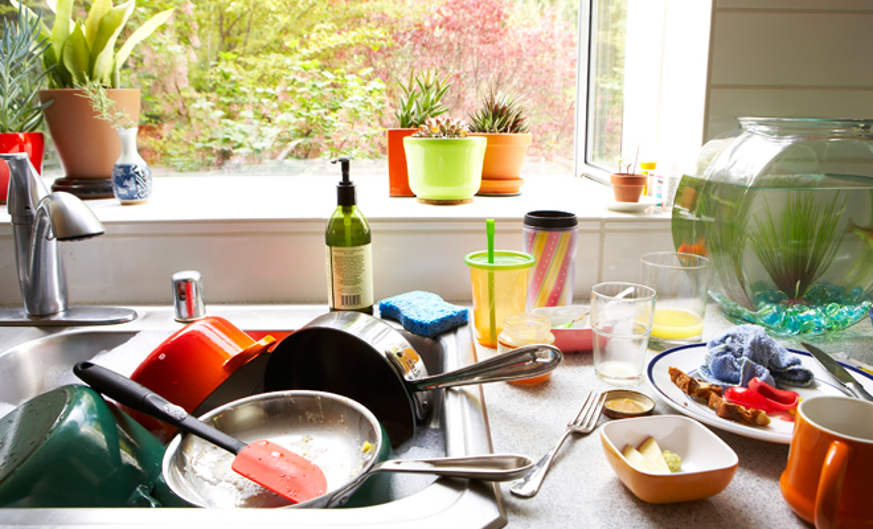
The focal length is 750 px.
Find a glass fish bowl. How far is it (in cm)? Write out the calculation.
Position in the image: (783, 221)
Edges: (767, 118), (802, 332)
Apparent span = √((802 - 767)² + (332 - 118)²) = 217 px
Physical span ≈ 26.9 cm
Distance = focal length · physical span / apparent span = 750 · 26.9 / 217 = 93.0 cm
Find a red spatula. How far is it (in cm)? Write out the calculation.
Position in the image: (248, 458)
Edges: (76, 365), (324, 492)
Apparent span = √((324 - 76)² + (492 - 365)²) = 279 px
Physical span ≈ 25.4 cm
Distance = focal length · physical span / apparent span = 750 · 25.4 / 279 = 68.3 cm
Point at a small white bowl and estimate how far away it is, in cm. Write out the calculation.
Position in the image: (680, 441)
Edges: (601, 441), (734, 472)
Apparent span = √((734 - 601)² + (472 - 441)²) = 137 px
Physical span ≈ 11.6 cm
Distance = focal length · physical span / apparent span = 750 · 11.6 / 137 = 63.5 cm
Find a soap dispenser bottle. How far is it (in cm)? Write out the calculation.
Position in the image: (348, 250)
Edges: (343, 158), (352, 310)
Apparent span = √((352 - 343)² + (310 - 158)²) = 152 px
Physical span ≈ 19.4 cm
Distance = focal length · physical span / apparent span = 750 · 19.4 / 152 = 95.7 cm
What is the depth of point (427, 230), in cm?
109.0
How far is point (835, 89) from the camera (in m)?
1.069
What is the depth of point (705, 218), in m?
1.001
